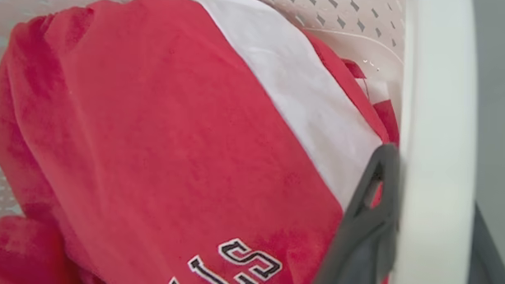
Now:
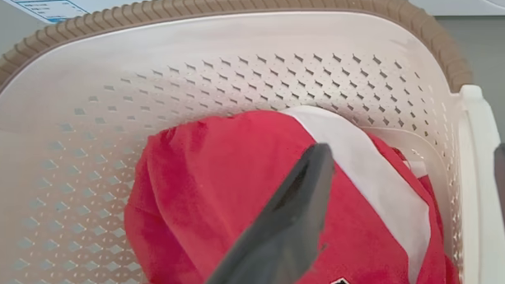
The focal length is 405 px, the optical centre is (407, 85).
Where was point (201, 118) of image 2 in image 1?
[91, 3]
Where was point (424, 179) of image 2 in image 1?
[383, 105]
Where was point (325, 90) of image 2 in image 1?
out of view
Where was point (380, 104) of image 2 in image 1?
out of view
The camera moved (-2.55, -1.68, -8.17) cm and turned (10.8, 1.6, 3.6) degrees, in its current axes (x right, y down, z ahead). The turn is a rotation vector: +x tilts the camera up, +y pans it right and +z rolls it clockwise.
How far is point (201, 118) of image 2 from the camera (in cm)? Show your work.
In image 1: (91, 3)
Lens distortion: too large to triangulate
Depth by eye ≈ 28.8 cm
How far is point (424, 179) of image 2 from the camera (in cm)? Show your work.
In image 1: (383, 105)
Lens distortion: small
With the camera's turn undone = (383, 105) rotated by (-10.8, -1.6, -3.6) degrees = (375, 185)
Disparity in x = 375 − 424 = -49 px
Pixels from centre = 375 − 407 = -32 px
Depth = (focal length × move right − pixels from centre × move ahead) / disparity = (405 × (-2.55) − (-32) × (-8.17)) / (-49) = (-1032.75 − 261.44) / (-49) = -1294.19 / (-49) = 26.4 cm
